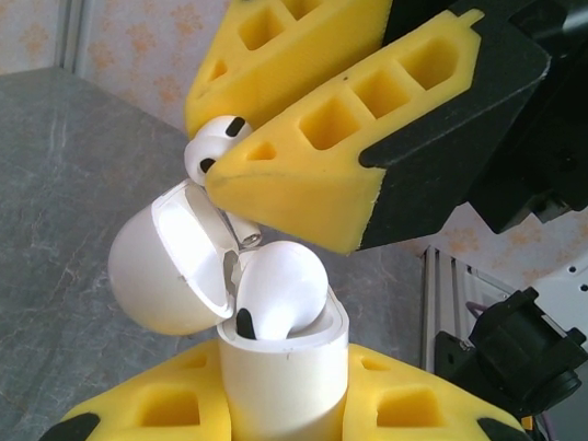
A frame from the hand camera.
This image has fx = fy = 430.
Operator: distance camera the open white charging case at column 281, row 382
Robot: 0.061 meters.
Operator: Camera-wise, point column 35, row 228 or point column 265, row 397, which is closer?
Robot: Point column 265, row 397.
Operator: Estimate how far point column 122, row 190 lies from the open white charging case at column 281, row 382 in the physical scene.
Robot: 0.517 meters.
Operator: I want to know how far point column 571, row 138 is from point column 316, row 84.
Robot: 0.063 meters.
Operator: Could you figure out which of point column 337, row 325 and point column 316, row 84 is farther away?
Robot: Point column 316, row 84.
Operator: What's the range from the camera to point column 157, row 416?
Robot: 0.069 meters.
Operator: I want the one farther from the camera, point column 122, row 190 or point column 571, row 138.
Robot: Point column 122, row 190.
